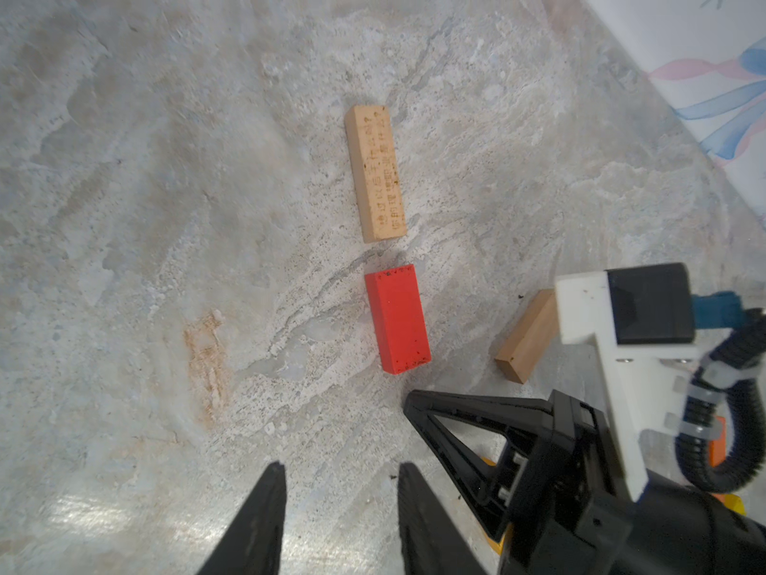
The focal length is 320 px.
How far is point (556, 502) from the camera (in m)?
0.138
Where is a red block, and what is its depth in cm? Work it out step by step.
Position in the image: (393, 290)
Endpoints: (388, 270), (408, 369)
Span in pixels = sqrt((408 - 388)^2 + (369 - 270)^2) = 101 px
Physical span: about 5.8 cm
Distance = focal length * physical span / span in pixels = 320 * 5.8 / 101 = 18.4 cm
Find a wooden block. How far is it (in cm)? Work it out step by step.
Position in the image: (373, 162)
Endpoints: (353, 175), (397, 168)
Span in pixels = sqrt((397 - 353)^2 + (175 - 168)^2) = 45 px
Physical span: about 2.7 cm
Distance = focal length * physical span / span in pixels = 320 * 2.7 / 45 = 19.2 cm
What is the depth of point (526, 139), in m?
0.264
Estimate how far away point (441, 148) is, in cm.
22.8
